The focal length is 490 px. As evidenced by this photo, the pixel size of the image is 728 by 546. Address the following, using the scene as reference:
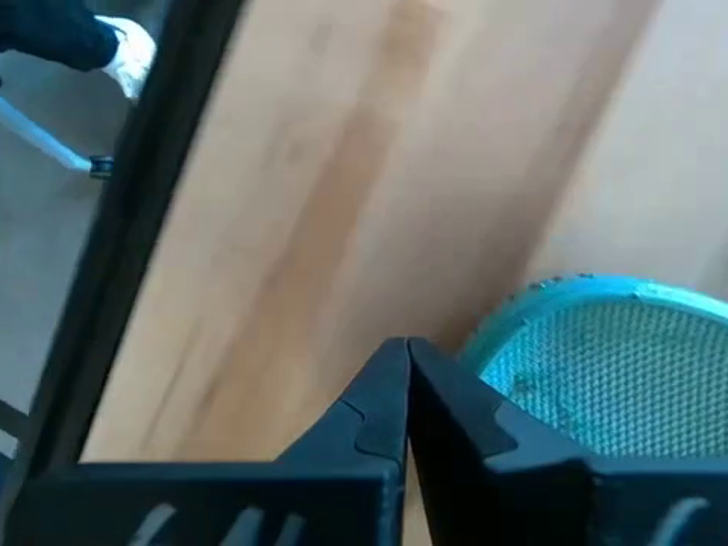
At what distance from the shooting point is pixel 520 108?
0.12 m

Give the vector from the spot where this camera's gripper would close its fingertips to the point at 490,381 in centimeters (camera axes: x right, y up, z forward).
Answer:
(1.9, -0.6, 0.6)

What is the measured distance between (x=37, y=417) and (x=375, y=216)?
12.1 cm

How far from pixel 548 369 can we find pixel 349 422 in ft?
0.21

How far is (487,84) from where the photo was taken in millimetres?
117

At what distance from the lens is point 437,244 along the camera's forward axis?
0.12 m

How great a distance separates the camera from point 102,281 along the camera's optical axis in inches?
5.54

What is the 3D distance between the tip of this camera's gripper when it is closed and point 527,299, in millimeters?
30

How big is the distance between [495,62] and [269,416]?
0.351 feet

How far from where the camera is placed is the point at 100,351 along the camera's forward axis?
5.61 inches

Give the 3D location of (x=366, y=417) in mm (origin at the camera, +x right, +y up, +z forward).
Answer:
(0, -20, 69)

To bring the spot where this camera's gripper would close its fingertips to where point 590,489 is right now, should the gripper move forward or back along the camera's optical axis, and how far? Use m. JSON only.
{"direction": "back", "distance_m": 0.073}

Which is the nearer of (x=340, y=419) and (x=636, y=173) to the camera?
(x=340, y=419)

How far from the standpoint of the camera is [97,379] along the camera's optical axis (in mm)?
144

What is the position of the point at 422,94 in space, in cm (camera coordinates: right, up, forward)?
(1.4, 4.3, 12.0)

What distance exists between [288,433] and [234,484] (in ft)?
0.34

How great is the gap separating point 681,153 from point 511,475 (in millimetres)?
93

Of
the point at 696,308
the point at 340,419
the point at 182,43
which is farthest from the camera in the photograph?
the point at 182,43

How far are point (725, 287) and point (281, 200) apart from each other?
0.353 feet

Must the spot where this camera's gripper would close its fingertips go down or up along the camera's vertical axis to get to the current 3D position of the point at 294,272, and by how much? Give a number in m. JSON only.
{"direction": "up", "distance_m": 0.019}

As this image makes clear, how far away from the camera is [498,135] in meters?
0.12

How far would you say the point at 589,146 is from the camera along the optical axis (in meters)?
0.11

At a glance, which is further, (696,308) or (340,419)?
(696,308)

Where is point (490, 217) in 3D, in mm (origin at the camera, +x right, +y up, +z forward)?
(31, 13, 120)

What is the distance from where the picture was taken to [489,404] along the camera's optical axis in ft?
0.24

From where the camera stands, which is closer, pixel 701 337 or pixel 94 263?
pixel 701 337

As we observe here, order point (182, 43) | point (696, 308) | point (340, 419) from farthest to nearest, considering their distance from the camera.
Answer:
point (182, 43), point (696, 308), point (340, 419)
